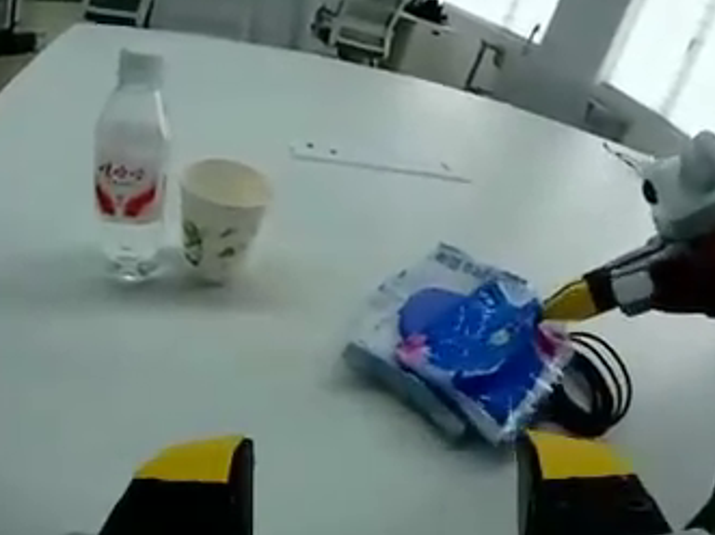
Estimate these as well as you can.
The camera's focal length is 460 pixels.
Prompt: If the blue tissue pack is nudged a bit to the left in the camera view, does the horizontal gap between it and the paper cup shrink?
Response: yes

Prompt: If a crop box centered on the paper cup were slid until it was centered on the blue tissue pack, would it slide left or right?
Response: right

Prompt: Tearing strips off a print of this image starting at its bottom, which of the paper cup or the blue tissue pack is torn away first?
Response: the blue tissue pack

